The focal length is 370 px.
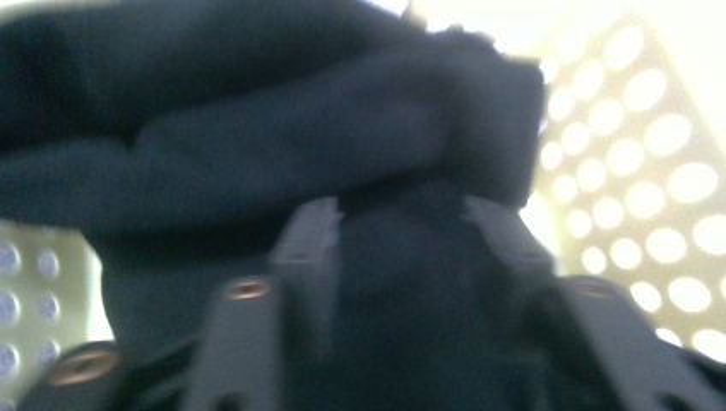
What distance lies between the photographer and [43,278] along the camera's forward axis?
0.125 meters

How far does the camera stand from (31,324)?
0.118 m

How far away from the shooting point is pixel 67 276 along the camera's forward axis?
0.134m

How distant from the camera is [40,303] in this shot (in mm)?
123

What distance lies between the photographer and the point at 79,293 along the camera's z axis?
0.450ft

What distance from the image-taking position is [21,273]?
0.384 feet

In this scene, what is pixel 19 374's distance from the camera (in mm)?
99
